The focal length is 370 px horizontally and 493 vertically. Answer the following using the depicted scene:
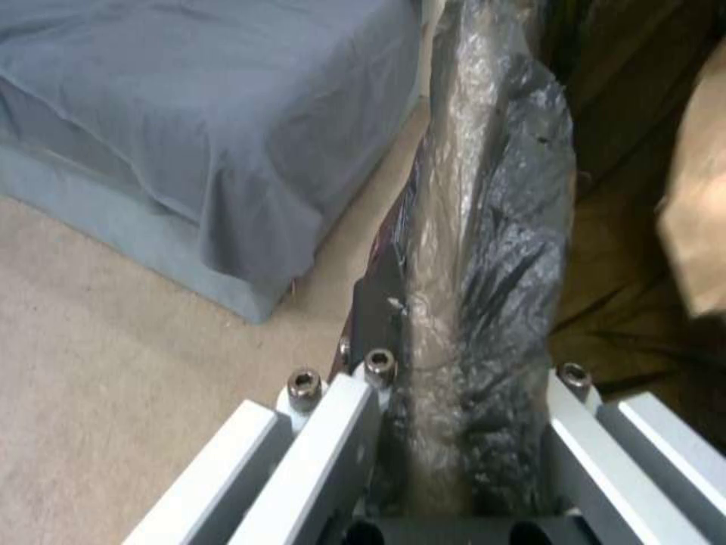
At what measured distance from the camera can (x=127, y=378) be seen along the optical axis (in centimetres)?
58.8

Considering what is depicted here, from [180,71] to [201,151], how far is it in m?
0.14

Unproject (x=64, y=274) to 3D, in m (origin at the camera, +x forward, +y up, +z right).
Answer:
(0.737, 0.003, -0.599)

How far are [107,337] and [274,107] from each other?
43.7 cm

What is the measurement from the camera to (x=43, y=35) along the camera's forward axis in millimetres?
610

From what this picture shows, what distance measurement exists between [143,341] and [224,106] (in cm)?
36.0

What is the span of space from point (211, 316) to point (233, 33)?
362mm

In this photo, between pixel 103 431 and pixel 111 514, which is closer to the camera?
pixel 111 514

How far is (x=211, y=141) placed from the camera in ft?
1.44

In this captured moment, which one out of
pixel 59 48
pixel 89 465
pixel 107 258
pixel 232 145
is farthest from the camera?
pixel 107 258

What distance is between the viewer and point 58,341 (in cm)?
63.9

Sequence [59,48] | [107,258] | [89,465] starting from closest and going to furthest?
[89,465] → [59,48] → [107,258]

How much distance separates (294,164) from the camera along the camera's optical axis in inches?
20.31

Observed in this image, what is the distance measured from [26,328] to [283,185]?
21.57 inches

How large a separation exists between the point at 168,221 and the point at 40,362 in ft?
0.93

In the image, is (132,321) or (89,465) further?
(132,321)

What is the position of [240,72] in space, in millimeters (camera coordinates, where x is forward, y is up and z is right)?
(520, 214, -175)

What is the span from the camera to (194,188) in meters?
0.47

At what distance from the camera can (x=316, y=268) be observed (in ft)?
2.36

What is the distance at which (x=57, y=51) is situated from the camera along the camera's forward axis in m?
0.57

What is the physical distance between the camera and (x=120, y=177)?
0.57 meters

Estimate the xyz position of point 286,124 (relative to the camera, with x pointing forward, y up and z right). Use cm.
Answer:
(48.9, 15.0, -10.3)

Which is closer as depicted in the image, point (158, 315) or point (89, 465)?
point (89, 465)
